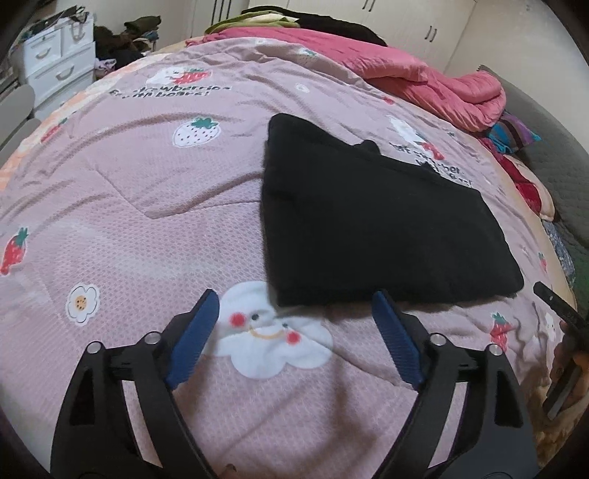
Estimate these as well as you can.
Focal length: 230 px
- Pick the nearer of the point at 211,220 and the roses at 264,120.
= no roses in view
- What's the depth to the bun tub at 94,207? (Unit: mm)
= not in view
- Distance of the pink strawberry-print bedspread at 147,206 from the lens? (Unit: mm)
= 177
